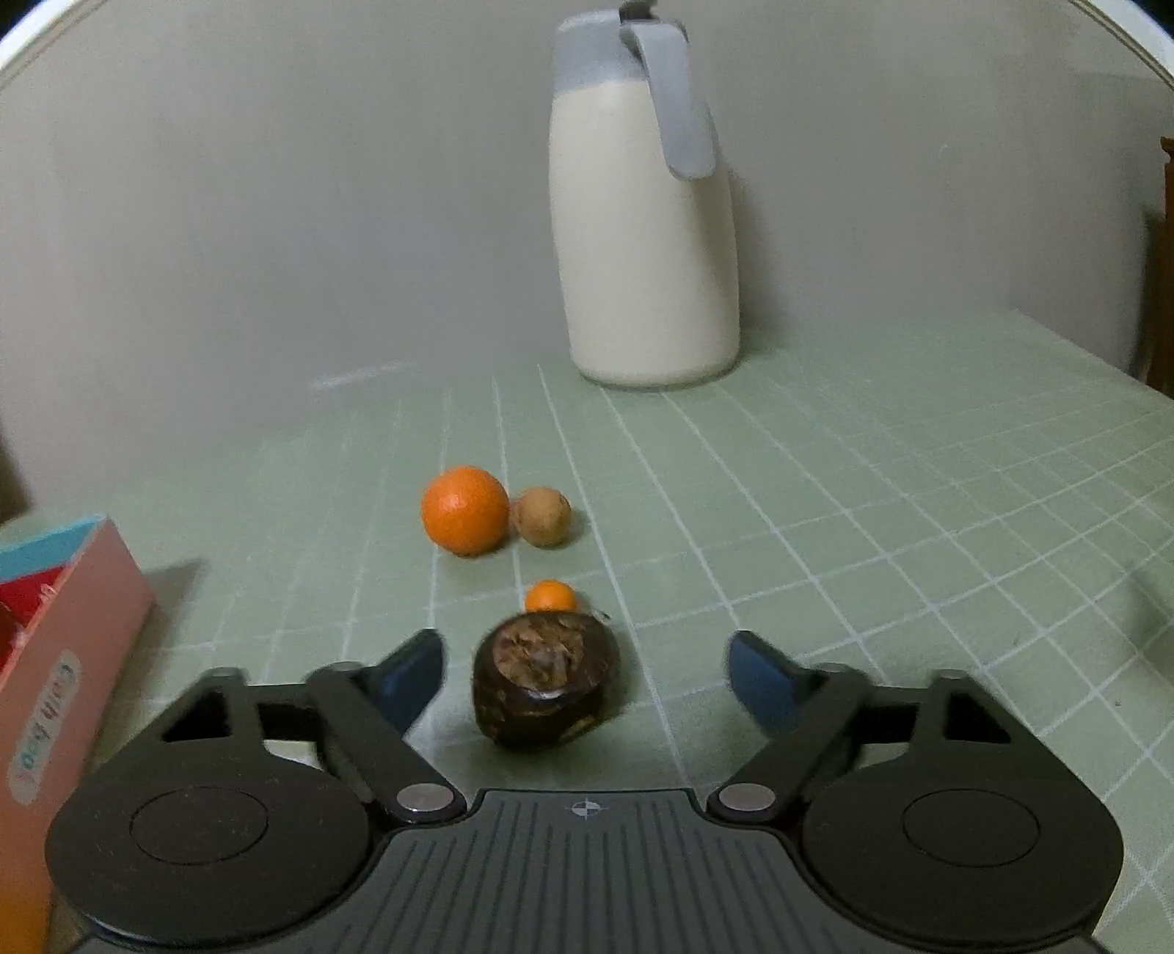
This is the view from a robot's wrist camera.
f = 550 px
Question: Where in the image can you see a green checked tablecloth?
Answer: (x=844, y=528)

Question: Give a pixel on the tiny orange fruit, and its distance along the optical axis in cm.
Answer: (x=552, y=596), 19.3cm

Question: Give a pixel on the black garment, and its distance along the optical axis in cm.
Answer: Not found

Question: At which pixel can you see the dark brown round fruit, and how far away, in cm?
Answer: (x=547, y=690), 14.6cm

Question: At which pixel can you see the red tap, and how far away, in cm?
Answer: Not in this picture

Question: Work out how far the small tan fruit is from the camera's viewpoint. Answer in cm. Leave out the unit.
Answer: 23.1

